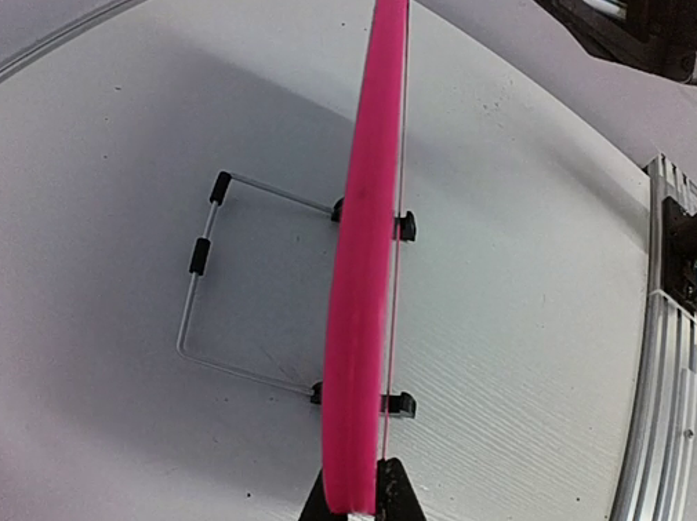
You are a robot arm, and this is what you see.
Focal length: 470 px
The depth of point (x=127, y=54) is forty-two centimetres.
Comparing point (x=232, y=37) and point (x=438, y=451), the smaller distance from the camera belongs to point (x=438, y=451).
Checking point (x=475, y=284) against point (x=258, y=433), the one with less depth is point (x=258, y=433).
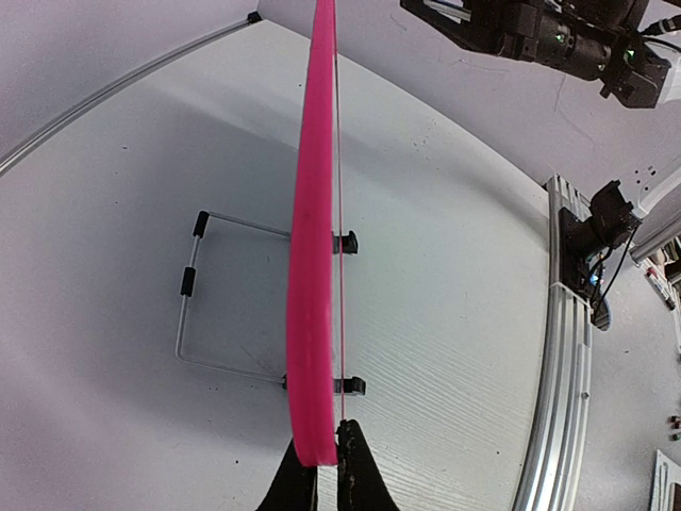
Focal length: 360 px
The depth of point (x=394, y=184) is fifty centimetres.
Comparing point (x=73, y=470) and point (x=30, y=236), the smaller distance from the camera belongs to point (x=73, y=470).
Checking point (x=567, y=328) against point (x=134, y=459), the one with less depth is point (x=134, y=459).
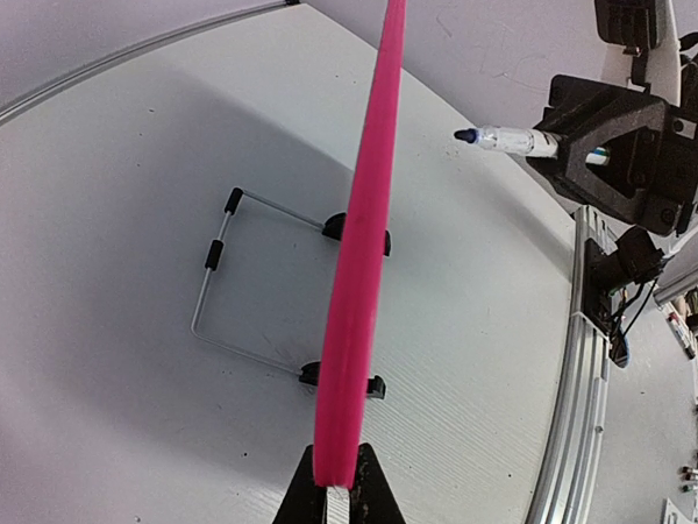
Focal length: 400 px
The depth of point (x=79, y=203) is thirty centimetres.
Comparing point (x=465, y=227) and point (x=37, y=271), the smaller distance from the camera belongs to point (x=37, y=271).
Checking point (x=137, y=122) against point (x=260, y=115), the one with less depth is point (x=137, y=122).
